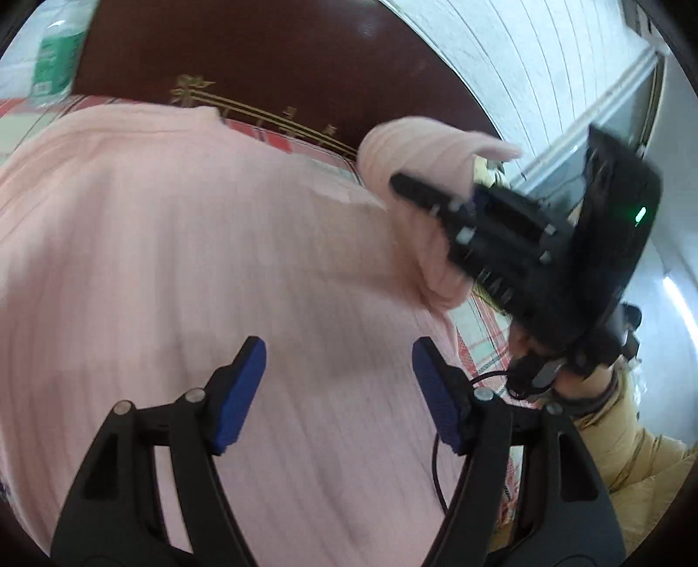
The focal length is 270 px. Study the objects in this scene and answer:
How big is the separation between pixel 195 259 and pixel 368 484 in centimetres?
20.2

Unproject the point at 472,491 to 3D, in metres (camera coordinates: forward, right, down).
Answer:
(0.040, 0.030, 0.048)

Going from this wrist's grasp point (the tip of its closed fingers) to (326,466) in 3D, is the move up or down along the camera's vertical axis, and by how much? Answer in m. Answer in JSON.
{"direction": "down", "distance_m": 0.085}

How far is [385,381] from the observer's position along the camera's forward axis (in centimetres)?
20.7

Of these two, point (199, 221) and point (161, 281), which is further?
point (199, 221)

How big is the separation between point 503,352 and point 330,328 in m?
0.381

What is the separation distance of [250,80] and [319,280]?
268 millimetres

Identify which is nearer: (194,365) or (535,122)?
(194,365)

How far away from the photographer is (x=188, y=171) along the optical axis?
8.09 inches

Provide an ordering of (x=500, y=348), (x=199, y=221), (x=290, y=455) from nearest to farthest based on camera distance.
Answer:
(x=290, y=455), (x=199, y=221), (x=500, y=348)

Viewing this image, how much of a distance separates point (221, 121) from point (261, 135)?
5.9 centimetres

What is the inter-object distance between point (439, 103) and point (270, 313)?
1.406 feet

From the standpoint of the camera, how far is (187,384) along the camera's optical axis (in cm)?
12.6

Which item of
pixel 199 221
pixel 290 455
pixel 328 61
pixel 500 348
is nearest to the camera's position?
pixel 290 455

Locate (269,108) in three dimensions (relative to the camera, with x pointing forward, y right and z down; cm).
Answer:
(30.1, -9.4, -22.9)

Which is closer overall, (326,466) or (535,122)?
(326,466)

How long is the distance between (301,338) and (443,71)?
1.417ft

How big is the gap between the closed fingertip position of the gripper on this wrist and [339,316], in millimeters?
88

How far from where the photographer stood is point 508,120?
0.462 meters

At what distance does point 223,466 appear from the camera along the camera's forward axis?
0.110m

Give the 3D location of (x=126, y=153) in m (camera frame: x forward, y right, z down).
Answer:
(0.169, -0.196, -0.115)

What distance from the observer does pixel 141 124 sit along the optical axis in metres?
0.191

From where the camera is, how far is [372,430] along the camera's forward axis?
0.175 metres

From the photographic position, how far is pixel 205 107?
0.837ft

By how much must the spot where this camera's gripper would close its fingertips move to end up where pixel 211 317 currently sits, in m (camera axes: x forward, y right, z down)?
(0.027, -0.082, -0.010)

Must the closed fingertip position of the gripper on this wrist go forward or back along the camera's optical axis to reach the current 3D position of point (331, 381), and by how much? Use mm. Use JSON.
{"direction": "forward", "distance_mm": 49}

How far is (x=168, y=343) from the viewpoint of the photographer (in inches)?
5.23
